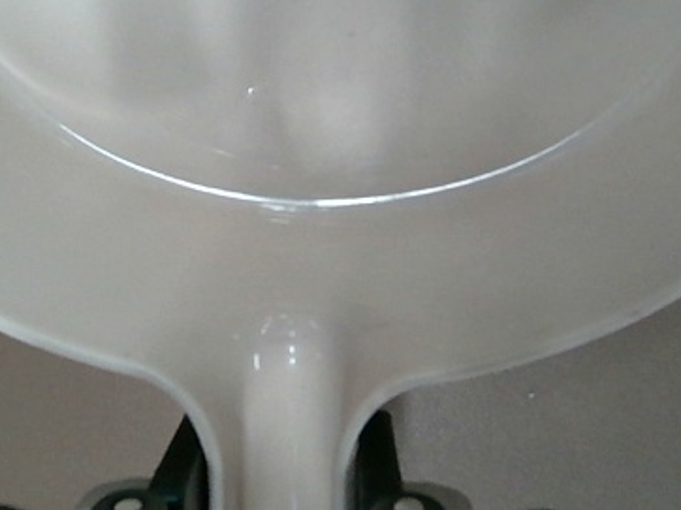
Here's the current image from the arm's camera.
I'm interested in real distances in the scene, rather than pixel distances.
Any idea how far pixel (324, 458) is from pixel (416, 38)? Answer in a sentence.
I get 95 mm.

Next, the distance between pixel (640, 497) and pixel (189, 168). Tell me briefly.
Around 165 mm, point to point.

Need depth of pixel (324, 458) from the camera. Tell me briefly.
Roughly 142 mm from the viewpoint.

What depth does the camera see pixel (292, 206) at? Tell me briefly.
Maybe 183 mm.

What is the depth value of pixel (189, 168)? Tell me briefly.
About 182 mm from the camera.

Depth estimate for pixel (416, 38), please. Tell me briefly.
Maybe 167 mm.

